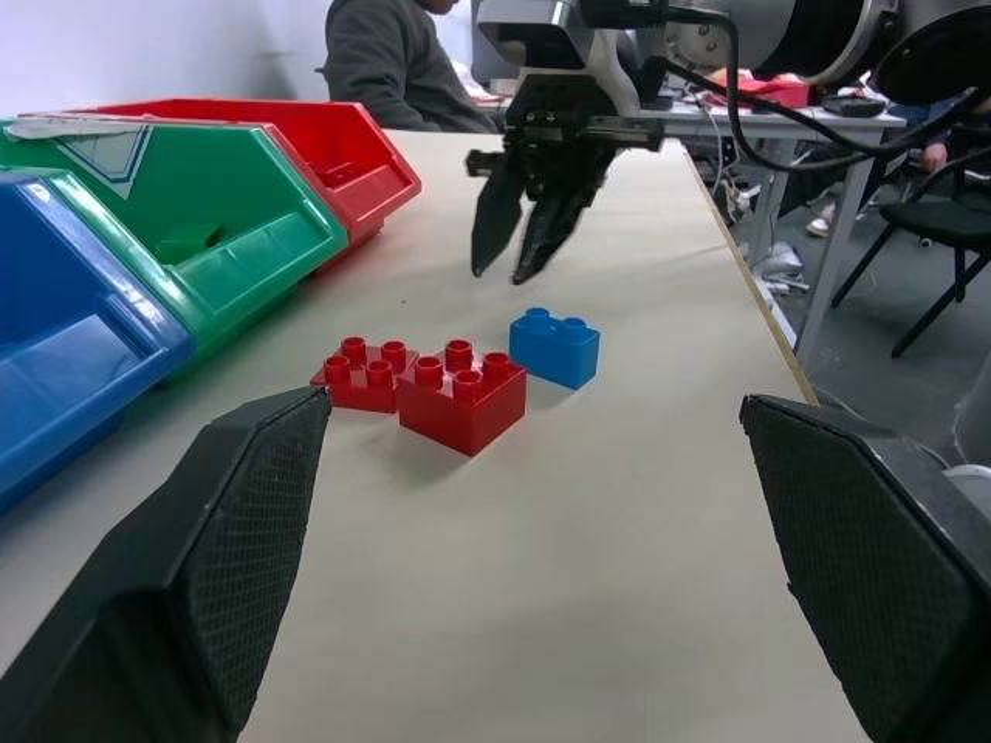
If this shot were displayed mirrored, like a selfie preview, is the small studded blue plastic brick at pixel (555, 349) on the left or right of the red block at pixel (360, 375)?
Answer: Left
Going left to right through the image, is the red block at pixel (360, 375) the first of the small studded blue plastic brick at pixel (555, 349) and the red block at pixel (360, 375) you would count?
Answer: Yes
